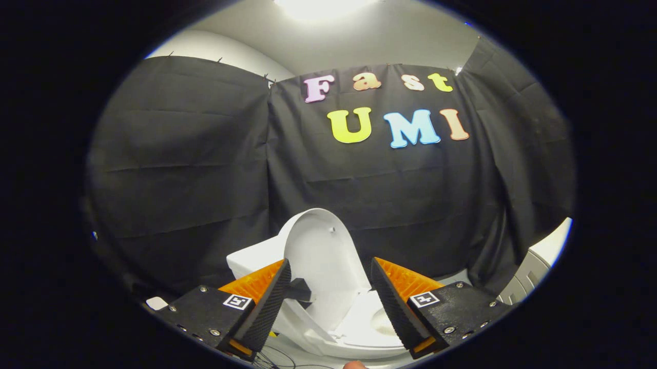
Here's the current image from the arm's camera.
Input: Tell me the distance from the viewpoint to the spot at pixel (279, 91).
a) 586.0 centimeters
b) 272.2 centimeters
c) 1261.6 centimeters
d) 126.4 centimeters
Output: d) 126.4 centimeters
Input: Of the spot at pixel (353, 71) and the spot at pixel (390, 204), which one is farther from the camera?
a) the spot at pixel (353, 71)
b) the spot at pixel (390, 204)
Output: a) the spot at pixel (353, 71)
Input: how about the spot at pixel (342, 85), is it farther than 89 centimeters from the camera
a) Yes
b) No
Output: a) Yes
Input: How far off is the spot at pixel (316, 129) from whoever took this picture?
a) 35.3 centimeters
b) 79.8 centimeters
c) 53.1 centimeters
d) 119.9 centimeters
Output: d) 119.9 centimeters
